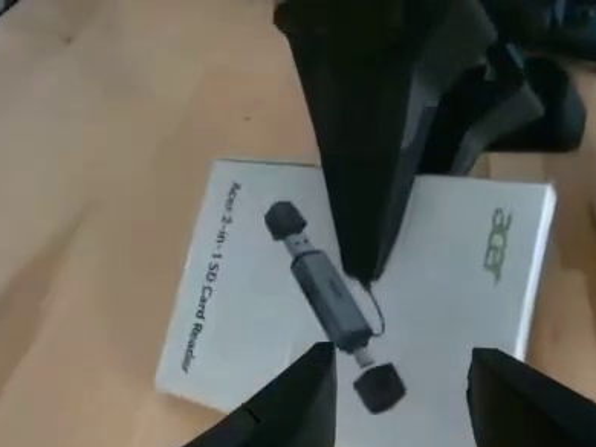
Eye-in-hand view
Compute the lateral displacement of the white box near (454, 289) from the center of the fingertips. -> right: 1.4 centimeters
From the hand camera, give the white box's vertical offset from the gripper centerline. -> up: 0.8 centimeters
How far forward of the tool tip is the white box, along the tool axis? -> 2.3 centimeters
